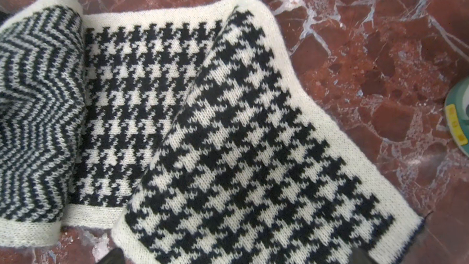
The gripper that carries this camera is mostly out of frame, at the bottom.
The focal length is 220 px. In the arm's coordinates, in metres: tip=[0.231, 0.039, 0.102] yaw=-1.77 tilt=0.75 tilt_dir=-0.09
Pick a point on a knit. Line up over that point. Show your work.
Knit: at (147, 123)
Spot straight below the gripper: (247, 231)
Error right in the image ≈ -0.095 m
Error up in the image ≈ 0.088 m
Image right, in the arm's axes = (cos(yaw), sin(yaw)) = (cos(-1.77), sin(-1.77)) = (-0.198, -0.980)
Image up, in the arm's axes = (-sin(yaw), cos(yaw)) = (0.980, -0.198)
Move = error right × image right + error up × image up = -0.095 × (-0.198, -0.980) + 0.088 × (0.980, -0.198) = (0.105, 0.076) m
New position = tip + move = (0.231, 0.039) + (0.105, 0.076) = (0.336, 0.115) m
Length of the move = √(0.105² + 0.076²) = 0.130 m
Lined up before moving (within 0.02 m)? 0.130 ≥ 0.02, so no
